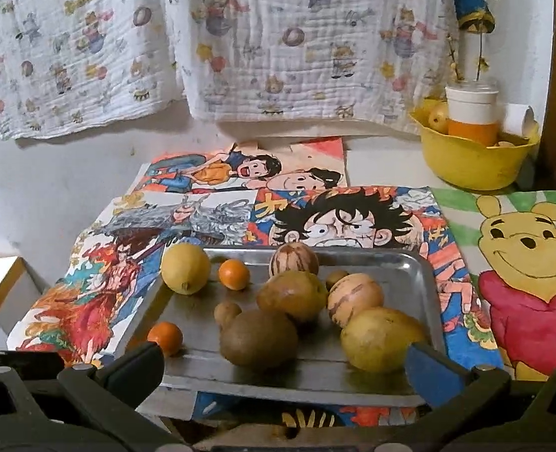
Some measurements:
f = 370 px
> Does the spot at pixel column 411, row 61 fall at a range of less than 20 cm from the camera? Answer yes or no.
No.
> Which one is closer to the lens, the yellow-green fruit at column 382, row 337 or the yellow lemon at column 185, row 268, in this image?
The yellow-green fruit.
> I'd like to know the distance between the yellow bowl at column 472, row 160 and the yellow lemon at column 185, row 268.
40.3 cm.
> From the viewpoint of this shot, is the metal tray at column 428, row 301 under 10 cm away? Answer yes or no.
No.
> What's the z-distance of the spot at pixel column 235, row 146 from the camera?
71.1 cm.
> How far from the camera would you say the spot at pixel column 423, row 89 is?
58.3 cm.
